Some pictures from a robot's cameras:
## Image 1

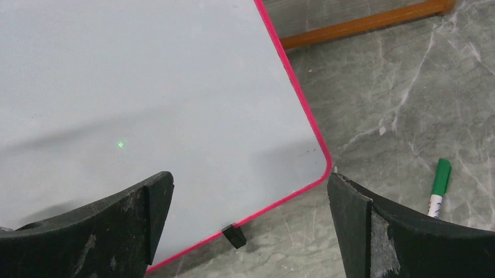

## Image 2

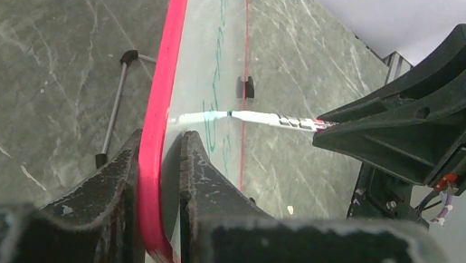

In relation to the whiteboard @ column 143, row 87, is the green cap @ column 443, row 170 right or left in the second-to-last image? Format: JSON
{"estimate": "right"}
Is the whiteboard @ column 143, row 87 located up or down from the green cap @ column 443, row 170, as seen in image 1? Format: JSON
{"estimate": "up"}
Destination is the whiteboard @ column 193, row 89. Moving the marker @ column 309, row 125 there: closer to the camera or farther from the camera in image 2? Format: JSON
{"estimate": "closer"}
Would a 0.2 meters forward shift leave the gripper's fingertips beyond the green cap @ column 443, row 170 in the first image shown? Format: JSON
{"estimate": true}
